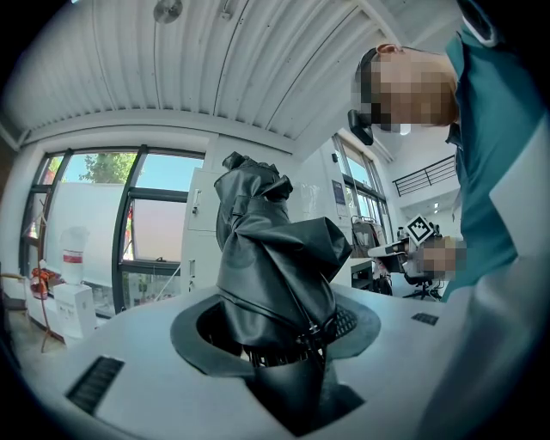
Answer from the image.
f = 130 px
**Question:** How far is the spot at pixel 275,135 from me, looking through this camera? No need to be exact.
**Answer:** 1.87 m

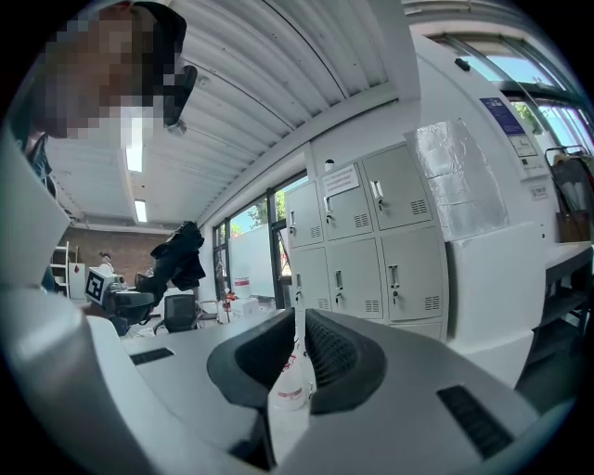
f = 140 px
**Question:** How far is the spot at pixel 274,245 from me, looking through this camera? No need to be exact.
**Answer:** 2.31 m

